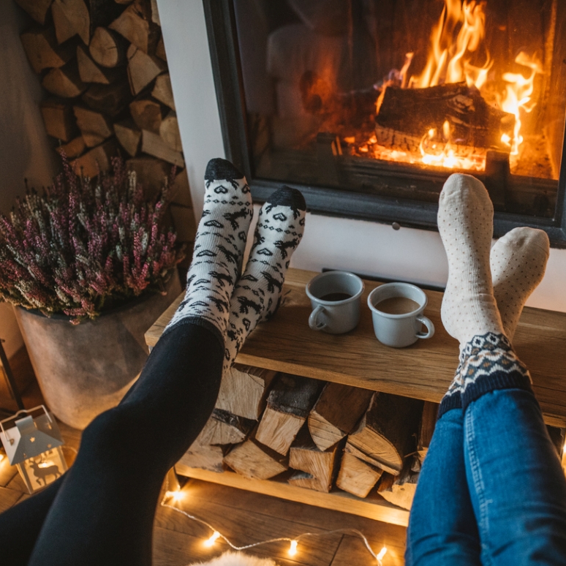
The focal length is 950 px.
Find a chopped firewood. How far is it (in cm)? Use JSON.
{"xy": [439, 117], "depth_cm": 186.1}
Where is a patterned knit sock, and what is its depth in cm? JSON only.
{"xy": [473, 296], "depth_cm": 156.3}
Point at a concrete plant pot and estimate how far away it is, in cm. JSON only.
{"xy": [92, 355], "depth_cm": 188.1}
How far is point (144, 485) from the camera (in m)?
1.29
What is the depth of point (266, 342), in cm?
167.8
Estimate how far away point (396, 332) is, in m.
1.65
